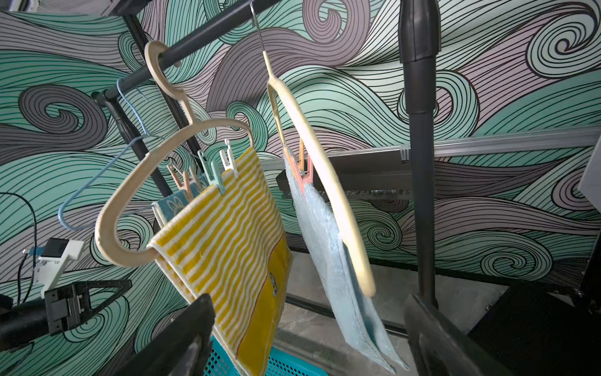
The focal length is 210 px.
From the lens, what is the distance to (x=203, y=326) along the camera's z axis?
0.304ft

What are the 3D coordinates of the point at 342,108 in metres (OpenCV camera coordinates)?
(0.100, -0.197, 0.576)

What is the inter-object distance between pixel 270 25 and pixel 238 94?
0.742 ft

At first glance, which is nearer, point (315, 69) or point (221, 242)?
point (221, 242)

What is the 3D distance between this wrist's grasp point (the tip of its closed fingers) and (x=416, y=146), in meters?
0.197

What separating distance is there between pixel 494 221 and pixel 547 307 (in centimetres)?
18.8

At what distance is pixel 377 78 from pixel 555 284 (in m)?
0.675

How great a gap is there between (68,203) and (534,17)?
1.125 metres

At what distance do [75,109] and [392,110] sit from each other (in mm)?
882

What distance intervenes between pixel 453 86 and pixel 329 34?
299 millimetres

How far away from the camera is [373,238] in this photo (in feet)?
2.469

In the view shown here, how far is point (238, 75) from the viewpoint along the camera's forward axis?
66.7 centimetres

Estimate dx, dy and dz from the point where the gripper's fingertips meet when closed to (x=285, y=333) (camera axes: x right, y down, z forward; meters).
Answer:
(-0.062, 0.357, 0.533)

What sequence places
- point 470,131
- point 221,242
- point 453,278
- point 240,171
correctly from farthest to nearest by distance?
1. point 453,278
2. point 470,131
3. point 240,171
4. point 221,242

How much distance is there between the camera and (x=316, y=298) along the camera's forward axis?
27.40 inches

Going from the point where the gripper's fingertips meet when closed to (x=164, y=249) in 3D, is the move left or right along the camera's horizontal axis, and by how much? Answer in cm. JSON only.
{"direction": "left", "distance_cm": 16.7}

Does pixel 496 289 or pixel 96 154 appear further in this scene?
pixel 96 154

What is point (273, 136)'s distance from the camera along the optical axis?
72.1 cm

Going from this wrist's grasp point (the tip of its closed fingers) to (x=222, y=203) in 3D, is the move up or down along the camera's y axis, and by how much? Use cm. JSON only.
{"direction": "up", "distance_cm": 2.3}

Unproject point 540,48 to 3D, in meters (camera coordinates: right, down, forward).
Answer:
(0.418, -0.228, 0.374)

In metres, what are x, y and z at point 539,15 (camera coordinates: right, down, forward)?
(0.397, -0.271, 0.358)

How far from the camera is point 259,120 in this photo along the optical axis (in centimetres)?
71.3

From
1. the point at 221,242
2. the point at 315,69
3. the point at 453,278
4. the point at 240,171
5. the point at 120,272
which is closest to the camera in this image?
the point at 221,242

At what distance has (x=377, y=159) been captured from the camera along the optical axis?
0.563m

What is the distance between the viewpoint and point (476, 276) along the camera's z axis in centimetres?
62.8

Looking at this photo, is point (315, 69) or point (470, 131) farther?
point (315, 69)

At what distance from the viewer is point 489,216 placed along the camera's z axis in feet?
1.806
